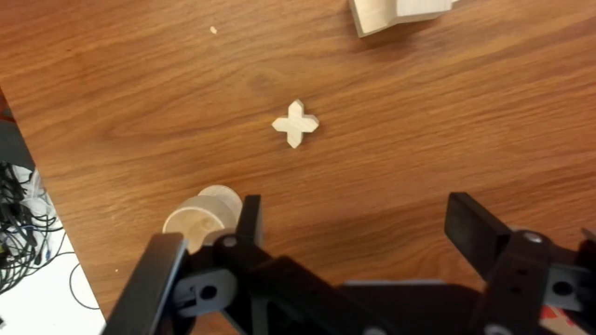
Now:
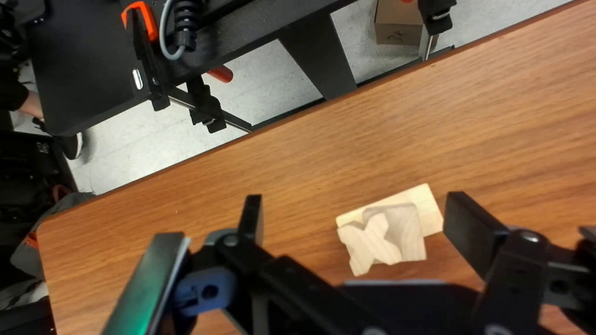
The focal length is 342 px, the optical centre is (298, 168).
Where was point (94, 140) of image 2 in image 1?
out of view
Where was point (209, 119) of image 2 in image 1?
out of view
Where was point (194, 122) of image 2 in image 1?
out of view
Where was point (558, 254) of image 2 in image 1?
on the gripper
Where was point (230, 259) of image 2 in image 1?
on the gripper
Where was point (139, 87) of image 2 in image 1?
out of view
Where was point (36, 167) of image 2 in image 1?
out of view
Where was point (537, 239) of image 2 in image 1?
on the gripper
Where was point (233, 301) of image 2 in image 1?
on the gripper
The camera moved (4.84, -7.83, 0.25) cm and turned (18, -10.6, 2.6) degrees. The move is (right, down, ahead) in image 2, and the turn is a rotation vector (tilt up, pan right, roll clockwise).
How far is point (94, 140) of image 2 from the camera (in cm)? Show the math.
Match in image 1: out of view, so can't triangulate
Depth by eye ≈ 129.7 cm
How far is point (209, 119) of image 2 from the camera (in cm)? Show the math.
Match in image 1: out of view, so can't triangulate
Depth by eye ≈ 40.1 cm
